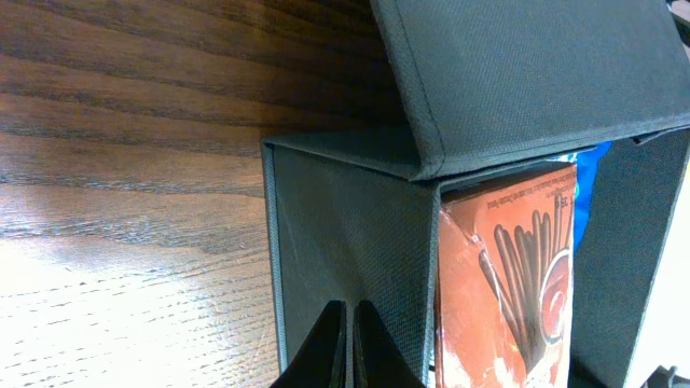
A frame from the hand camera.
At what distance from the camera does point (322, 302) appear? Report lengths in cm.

Around 11.6 centimeters

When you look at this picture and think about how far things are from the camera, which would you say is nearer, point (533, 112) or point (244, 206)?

Point (533, 112)

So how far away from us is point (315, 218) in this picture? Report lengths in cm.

Around 11.0 centimeters

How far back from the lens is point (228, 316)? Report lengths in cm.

Around 13.7 centimeters

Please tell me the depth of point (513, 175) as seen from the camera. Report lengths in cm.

Around 9.8 centimeters

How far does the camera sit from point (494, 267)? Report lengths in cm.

Around 9.0 centimeters

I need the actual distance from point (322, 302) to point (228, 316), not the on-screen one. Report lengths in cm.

Around 4.5 centimeters

